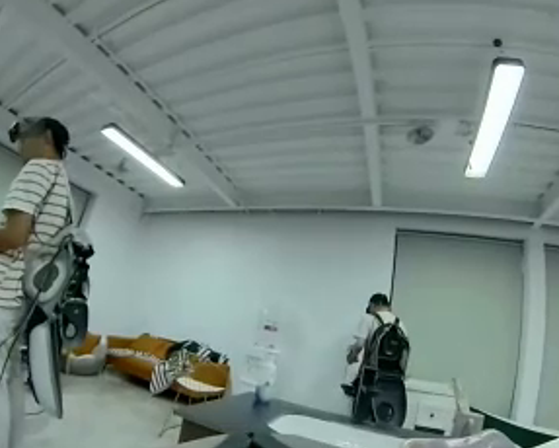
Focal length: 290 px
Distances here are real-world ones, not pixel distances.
| point [43, 437] to point [289, 394] straight line | 2.7 meters |
| point [104, 121] ↔ point [277, 160] distance | 2.1 meters |
| spatial distance point [156, 61] to point [82, 355] | 3.4 meters |
| farther target (point [43, 437], point [82, 355]) | point [82, 355] |
| point [156, 61] depth value | 2.3 meters |
| depth of point [104, 121] | 3.1 meters |
| point [328, 320] distance to camera | 3.4 meters |
